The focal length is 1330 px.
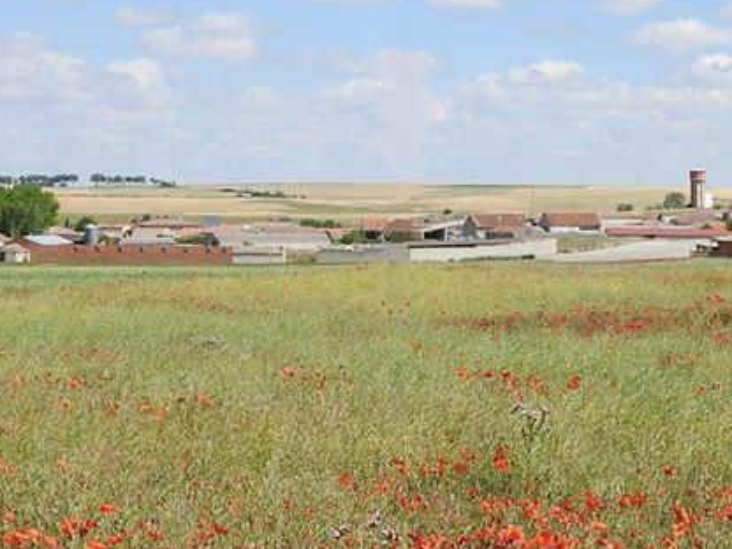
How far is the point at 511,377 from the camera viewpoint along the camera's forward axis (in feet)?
45.3

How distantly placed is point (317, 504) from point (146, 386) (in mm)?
5825

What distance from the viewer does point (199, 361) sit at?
16.6m

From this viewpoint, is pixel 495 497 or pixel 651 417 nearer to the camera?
pixel 495 497

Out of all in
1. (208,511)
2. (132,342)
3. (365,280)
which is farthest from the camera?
(365,280)

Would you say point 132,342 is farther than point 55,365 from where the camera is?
Yes

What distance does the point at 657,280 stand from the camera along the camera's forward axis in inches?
1610

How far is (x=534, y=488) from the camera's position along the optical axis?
9233mm

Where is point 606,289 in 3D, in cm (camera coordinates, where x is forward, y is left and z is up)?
(3680, -670, -42)

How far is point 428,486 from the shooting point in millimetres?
9172

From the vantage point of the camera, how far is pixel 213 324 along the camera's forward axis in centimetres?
2420

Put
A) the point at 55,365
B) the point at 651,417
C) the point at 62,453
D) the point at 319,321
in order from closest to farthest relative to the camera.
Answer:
the point at 62,453
the point at 651,417
the point at 55,365
the point at 319,321

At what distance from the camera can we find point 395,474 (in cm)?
918

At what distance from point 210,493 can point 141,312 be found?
1952cm

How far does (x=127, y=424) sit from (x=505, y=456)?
326 centimetres

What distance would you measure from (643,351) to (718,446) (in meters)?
8.64

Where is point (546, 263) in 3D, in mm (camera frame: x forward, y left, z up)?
(68767, -9376, 580)

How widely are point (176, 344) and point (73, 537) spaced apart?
12.9 metres

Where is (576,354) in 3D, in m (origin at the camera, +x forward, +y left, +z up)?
(18.11, -2.89, -1.10)

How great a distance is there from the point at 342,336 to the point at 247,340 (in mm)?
1736

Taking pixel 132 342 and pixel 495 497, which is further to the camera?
pixel 132 342

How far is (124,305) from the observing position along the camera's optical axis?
30868mm

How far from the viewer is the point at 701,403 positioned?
1232 centimetres
